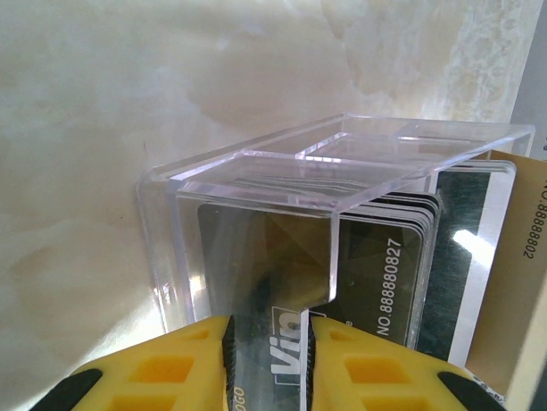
The tan card at [522, 256] and the dark card at [379, 256] differ in depth, and the closer of them is the dark card.
The depth of point [298, 254] is 0.08 metres.
Of point [294, 62] and point [95, 230], the more distant from the viewpoint is point [294, 62].
The range from the camera to point [363, 4] is 0.14 metres.
Seen from the camera, point [107, 345] lies at a depth of 0.09 metres.
In the comparison between point [263, 320] and point [65, 126], the closer to the camera is point [65, 126].
